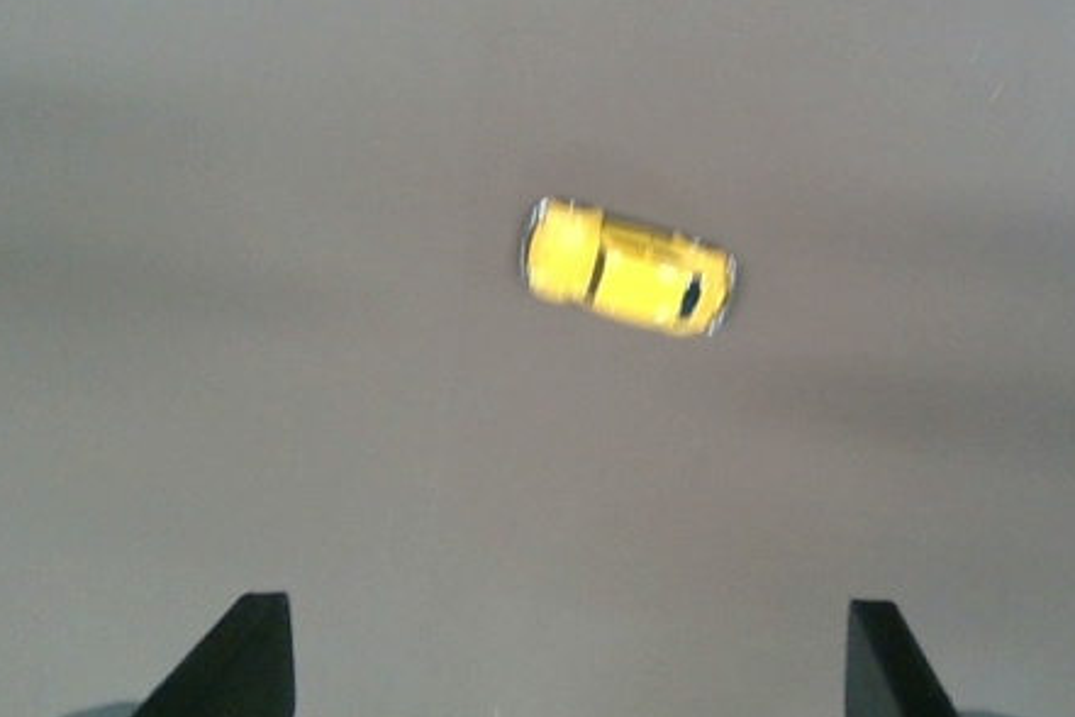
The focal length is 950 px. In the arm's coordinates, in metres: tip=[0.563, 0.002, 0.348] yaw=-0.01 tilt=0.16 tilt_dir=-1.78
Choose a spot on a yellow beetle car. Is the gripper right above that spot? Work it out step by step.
Yellow beetle car: at (615, 267)
Going straight down, the gripper lands at: (634, 210)
Offset right in the image ~ -0.009 m
Offset up in the image ~ -0.022 m
Image right, in the arm's axes = (cos(yaw), sin(yaw)) = (cos(-0.01), sin(-0.01)) = (1.000, -0.010)
Image up, in the arm's axes = (-sin(yaw), cos(yaw)) = (0.010, 1.000)
Move = offset right * image right + offset up * image up = -0.009 * (1.000, -0.010) + (-0.022) * (0.010, 1.000) = (-0.009, -0.022) m
New position = tip + move = (0.563, 0.002) + (-0.009, -0.022) = (0.554, -0.020) m
Distance to move = sqrt((-0.009)**2 + (-0.022)**2) = 0.024 m
Lined up (within 0.02 m)? 0.024 >= 0.02, so no
